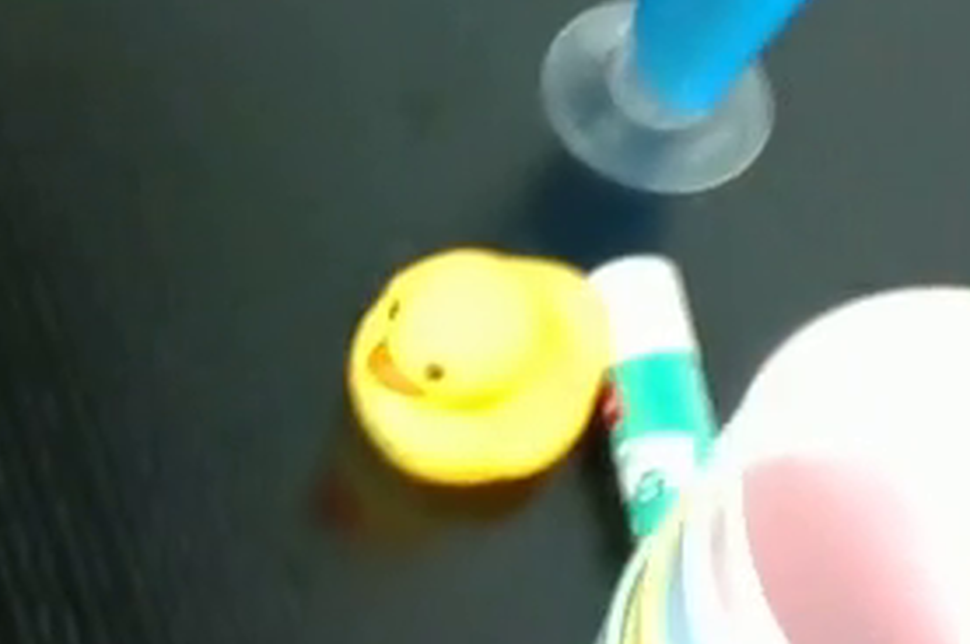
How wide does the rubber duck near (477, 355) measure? 4.9 cm
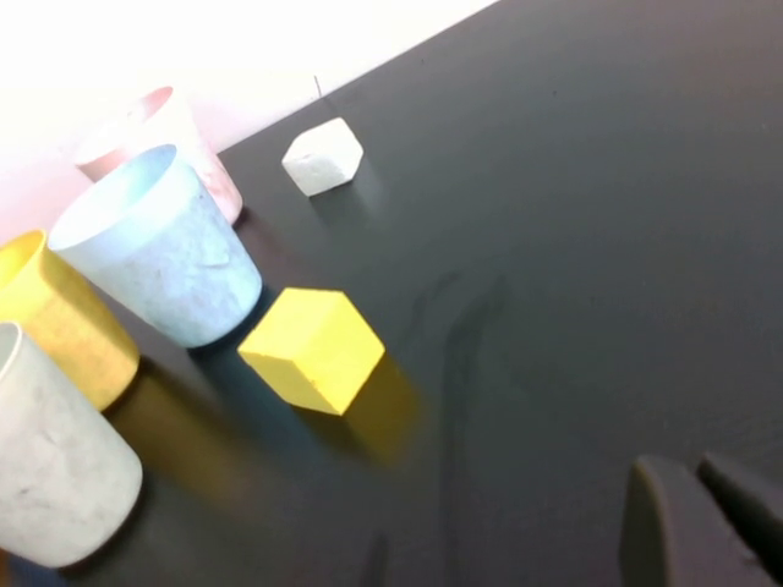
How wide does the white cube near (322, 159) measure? 4.1 cm
